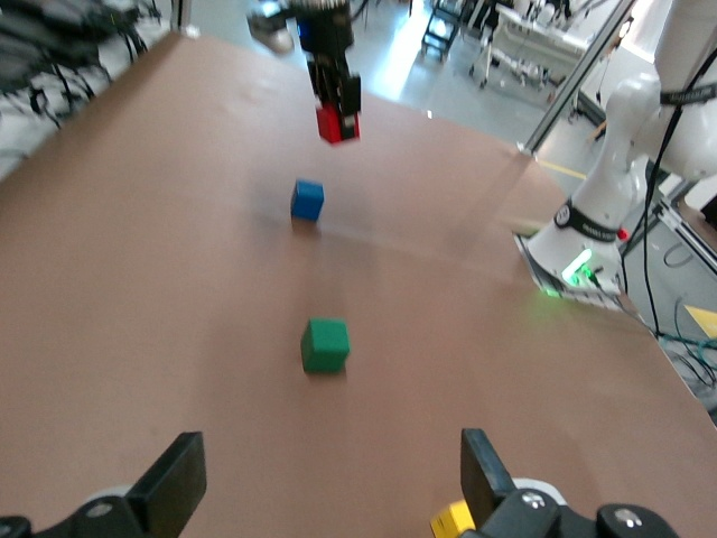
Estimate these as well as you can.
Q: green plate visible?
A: No.
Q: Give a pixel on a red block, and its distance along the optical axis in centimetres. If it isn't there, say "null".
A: <335, 120>, 65.0 centimeters
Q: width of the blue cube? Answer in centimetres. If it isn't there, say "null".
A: 5.8 centimeters, roughly.
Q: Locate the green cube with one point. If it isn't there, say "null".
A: <325, 345>
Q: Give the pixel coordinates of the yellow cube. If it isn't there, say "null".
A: <452, 520>
